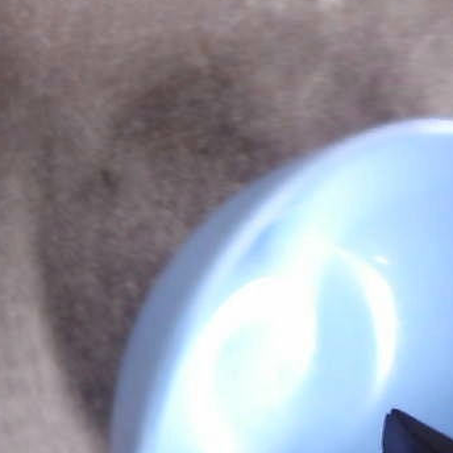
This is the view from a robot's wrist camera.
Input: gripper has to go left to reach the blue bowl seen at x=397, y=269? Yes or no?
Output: no
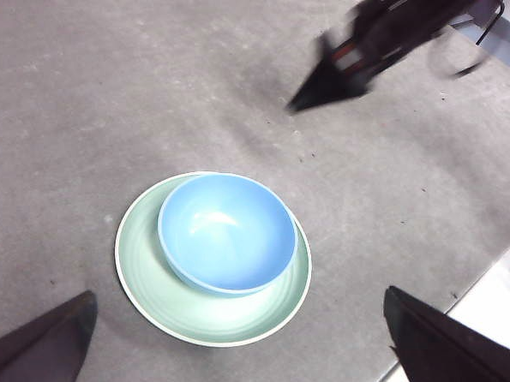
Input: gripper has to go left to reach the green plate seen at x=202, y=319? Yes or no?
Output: yes
